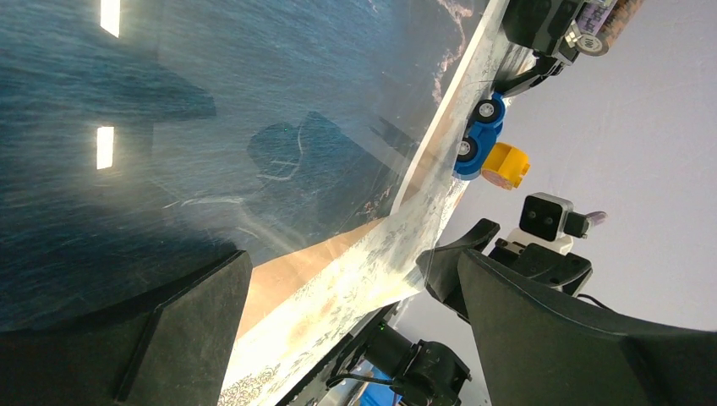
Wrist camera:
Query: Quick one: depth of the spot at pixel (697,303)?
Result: It's about 61.4 cm away.
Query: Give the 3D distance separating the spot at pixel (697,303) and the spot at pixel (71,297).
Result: About 84.6 cm apart.
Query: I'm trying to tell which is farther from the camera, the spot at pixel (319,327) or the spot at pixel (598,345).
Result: The spot at pixel (319,327) is more distant.
